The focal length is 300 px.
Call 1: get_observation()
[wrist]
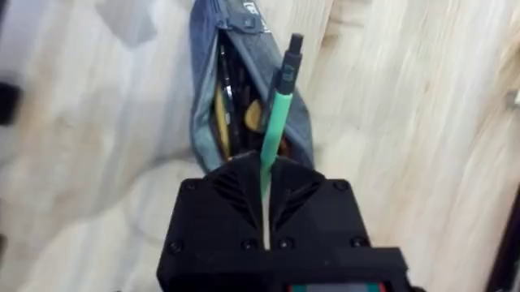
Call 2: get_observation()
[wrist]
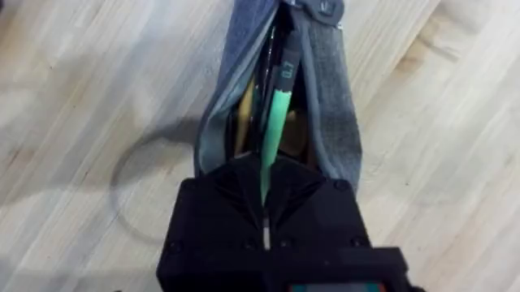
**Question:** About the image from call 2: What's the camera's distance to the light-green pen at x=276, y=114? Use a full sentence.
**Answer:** The light-green pen at x=276, y=114 appears at a camera distance of 0.19 m.

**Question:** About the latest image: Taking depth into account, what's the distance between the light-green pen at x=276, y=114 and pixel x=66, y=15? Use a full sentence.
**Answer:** Going straight from the light-green pen at x=276, y=114 to pixel x=66, y=15 covers 0.21 m.

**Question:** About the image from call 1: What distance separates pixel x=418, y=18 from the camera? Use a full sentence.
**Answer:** From the look of it, pixel x=418, y=18 is 0.37 m from the camera.

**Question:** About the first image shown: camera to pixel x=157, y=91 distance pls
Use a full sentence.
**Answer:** Seen from the camera, pixel x=157, y=91 lies at a depth of 0.35 m.

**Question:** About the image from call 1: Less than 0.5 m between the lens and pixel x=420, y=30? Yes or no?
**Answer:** Yes.

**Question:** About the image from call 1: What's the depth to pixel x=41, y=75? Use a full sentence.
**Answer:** From the lens, pixel x=41, y=75 is about 0.34 m away.

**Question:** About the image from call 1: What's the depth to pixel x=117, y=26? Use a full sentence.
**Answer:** In camera coordinates, pixel x=117, y=26 has a depth of 0.35 m.

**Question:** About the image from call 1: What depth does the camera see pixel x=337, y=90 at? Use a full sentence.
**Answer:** The range from the camera to pixel x=337, y=90 is 0.37 m.

